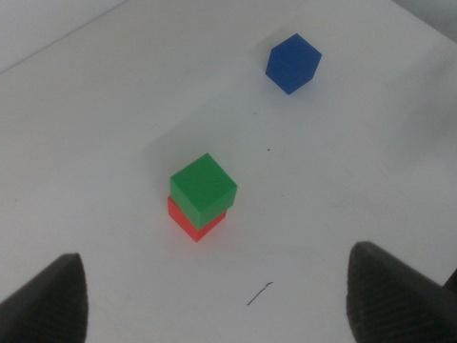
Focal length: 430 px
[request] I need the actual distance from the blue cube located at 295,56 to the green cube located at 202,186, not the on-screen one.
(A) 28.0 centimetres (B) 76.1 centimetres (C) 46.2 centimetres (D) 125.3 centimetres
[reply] A
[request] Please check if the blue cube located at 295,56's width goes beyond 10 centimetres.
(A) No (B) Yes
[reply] A
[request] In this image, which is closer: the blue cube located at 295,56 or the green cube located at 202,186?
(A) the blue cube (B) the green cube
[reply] B
